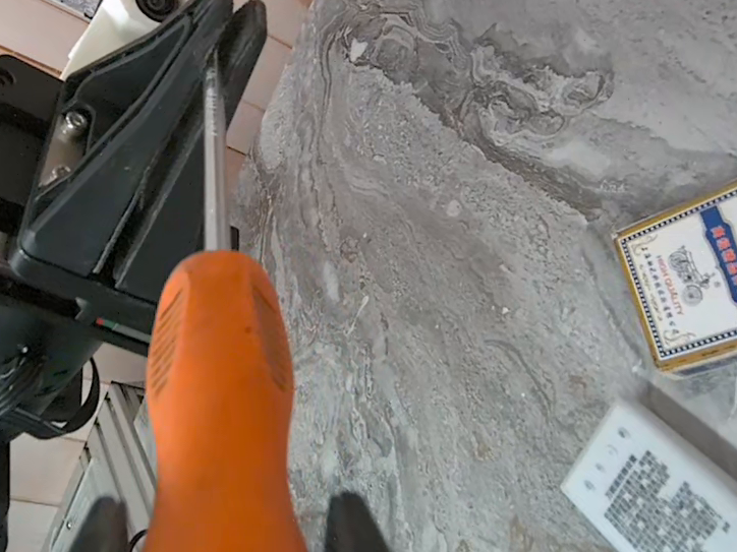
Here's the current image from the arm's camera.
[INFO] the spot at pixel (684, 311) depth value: 32 centimetres.
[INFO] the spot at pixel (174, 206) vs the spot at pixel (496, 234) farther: The spot at pixel (496, 234).
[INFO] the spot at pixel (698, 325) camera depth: 31 centimetres.
